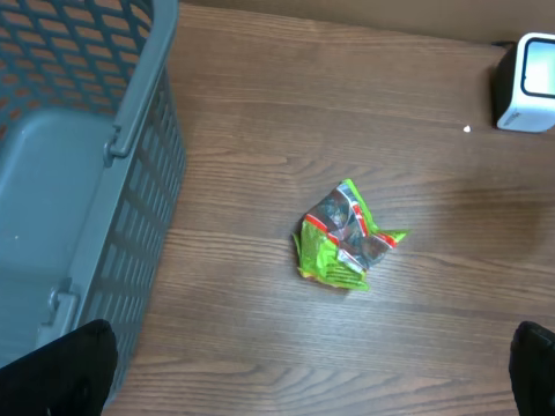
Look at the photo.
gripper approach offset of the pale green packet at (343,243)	34.4cm
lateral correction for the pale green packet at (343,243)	Right
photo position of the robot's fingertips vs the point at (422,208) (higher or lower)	Lower
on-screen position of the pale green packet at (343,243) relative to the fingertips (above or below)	Above
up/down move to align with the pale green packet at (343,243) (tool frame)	18.0cm down
